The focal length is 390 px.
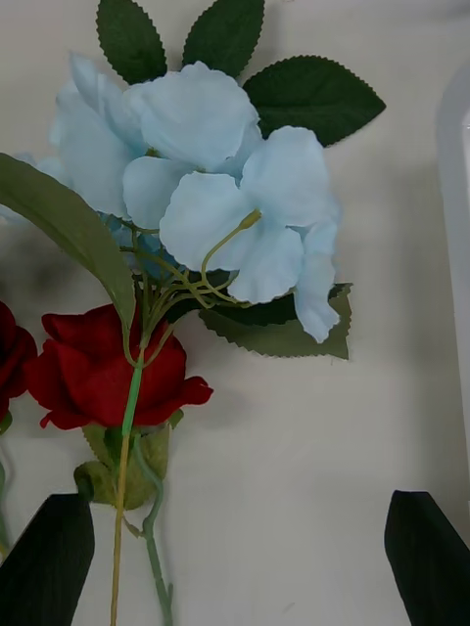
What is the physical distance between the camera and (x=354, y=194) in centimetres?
20.9

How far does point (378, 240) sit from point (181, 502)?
20.0 centimetres

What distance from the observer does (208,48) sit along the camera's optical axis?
0.661ft

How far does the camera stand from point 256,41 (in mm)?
197

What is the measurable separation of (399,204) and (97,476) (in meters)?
0.245

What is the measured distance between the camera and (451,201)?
0.662 ft

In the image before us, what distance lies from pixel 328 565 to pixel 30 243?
0.898 ft

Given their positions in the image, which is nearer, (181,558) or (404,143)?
(404,143)

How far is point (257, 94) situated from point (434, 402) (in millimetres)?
195

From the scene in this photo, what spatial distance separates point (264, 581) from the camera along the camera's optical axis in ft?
0.802

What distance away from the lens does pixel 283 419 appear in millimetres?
230

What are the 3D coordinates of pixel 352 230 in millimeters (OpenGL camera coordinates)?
(68, 46, -211)

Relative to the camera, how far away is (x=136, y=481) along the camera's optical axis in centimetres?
23.7

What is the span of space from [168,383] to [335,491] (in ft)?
0.395

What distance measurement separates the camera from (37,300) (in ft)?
0.794

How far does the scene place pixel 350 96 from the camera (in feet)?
0.640

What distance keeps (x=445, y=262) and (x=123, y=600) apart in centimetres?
29.8

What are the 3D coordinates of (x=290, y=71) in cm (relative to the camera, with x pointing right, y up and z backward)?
(3.1, 12.3, -19.4)

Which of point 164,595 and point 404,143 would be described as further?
point 164,595

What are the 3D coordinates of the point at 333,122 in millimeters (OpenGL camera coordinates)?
(54, 101, -201)
